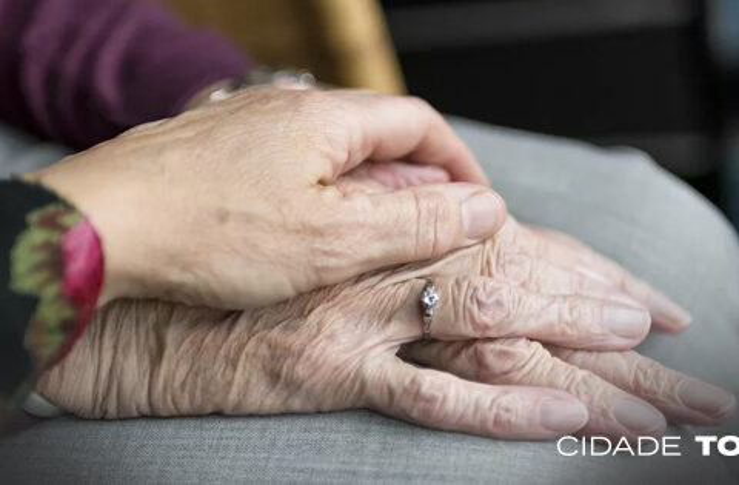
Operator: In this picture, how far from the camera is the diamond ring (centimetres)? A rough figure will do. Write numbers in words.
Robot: forty-five centimetres
